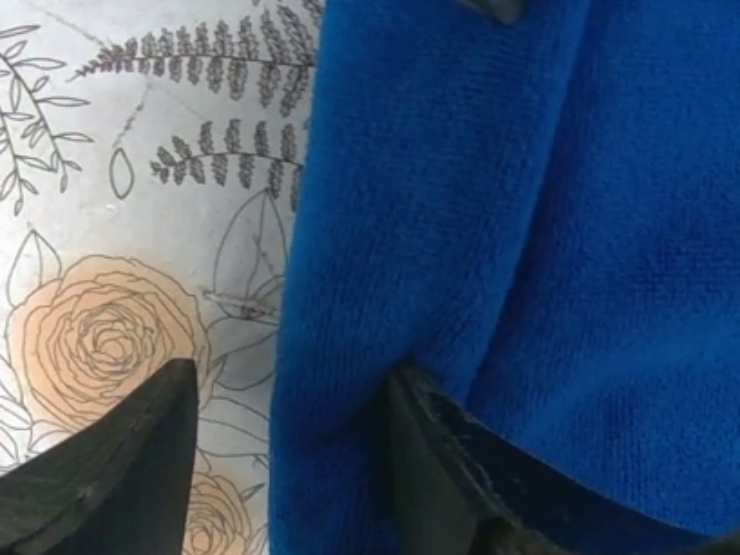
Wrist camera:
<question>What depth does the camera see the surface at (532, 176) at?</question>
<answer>That's 13.7 centimeters.</answer>
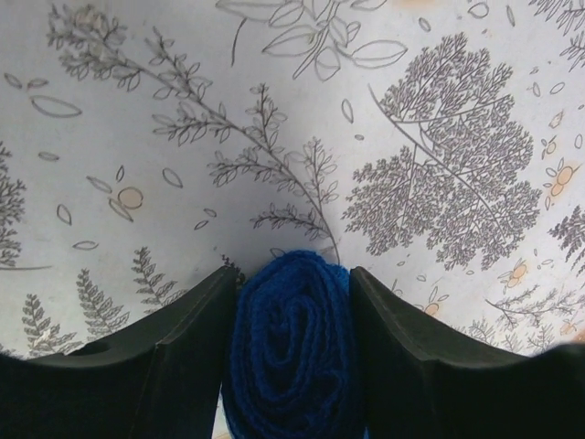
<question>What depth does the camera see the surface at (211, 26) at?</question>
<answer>That's 10.8 centimeters.</answer>
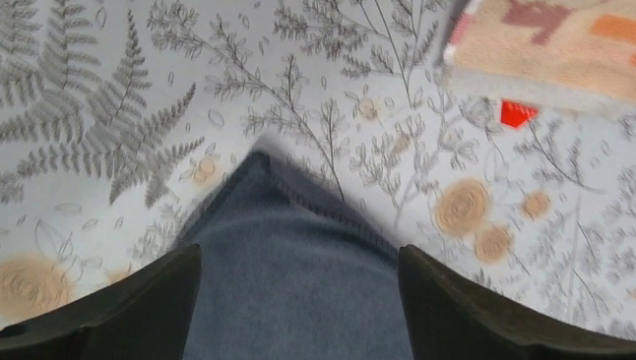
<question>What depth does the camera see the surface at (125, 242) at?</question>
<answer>That's 23.1 centimeters.</answer>
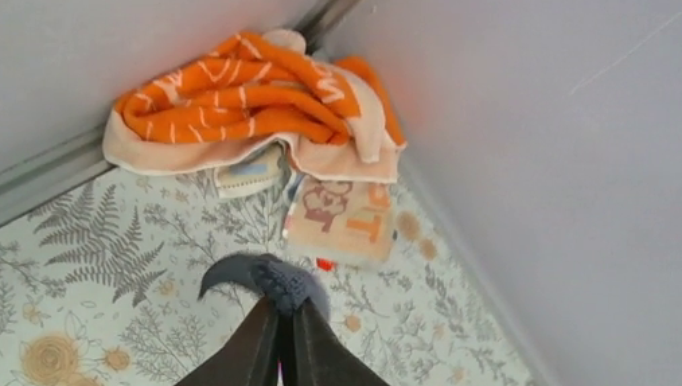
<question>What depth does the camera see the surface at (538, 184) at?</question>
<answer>That's 68.4 centimeters.</answer>
